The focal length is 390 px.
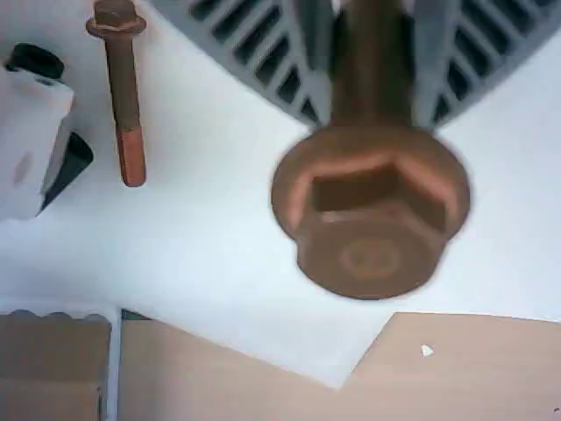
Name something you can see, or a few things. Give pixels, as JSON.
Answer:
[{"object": "bolt", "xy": [368, 211]}]

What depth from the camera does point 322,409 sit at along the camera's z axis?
0.803ft

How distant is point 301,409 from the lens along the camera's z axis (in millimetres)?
245

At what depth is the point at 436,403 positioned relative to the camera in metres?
0.242

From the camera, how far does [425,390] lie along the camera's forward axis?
24.2 cm
